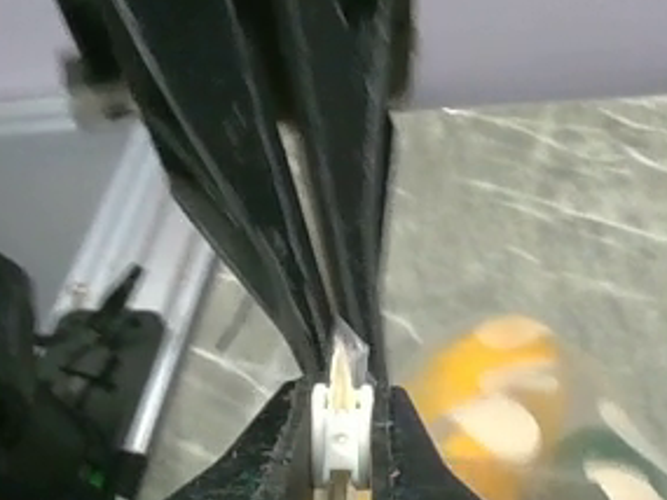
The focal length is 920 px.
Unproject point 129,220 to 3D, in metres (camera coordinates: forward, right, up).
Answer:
(0.575, -0.125, 0.017)

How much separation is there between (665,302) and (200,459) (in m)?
0.239

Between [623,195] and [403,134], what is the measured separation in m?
0.141

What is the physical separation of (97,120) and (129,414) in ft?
0.975

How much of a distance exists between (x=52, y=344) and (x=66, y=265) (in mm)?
69

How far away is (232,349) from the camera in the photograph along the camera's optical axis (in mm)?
493

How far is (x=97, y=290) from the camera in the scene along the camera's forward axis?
543 mm

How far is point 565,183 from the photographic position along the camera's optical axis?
496 mm

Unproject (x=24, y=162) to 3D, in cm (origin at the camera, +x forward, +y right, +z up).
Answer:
(65.0, -21.3, 6.0)

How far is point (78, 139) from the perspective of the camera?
646 mm

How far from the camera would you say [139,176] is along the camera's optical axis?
1.965 ft

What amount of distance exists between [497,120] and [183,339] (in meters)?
0.221

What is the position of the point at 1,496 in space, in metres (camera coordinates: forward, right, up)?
(0.416, -0.150, -0.112)

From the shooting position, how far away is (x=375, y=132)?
0.159m

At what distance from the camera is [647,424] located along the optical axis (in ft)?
1.300

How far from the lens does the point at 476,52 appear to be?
0.560 meters

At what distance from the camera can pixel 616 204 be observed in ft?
1.565
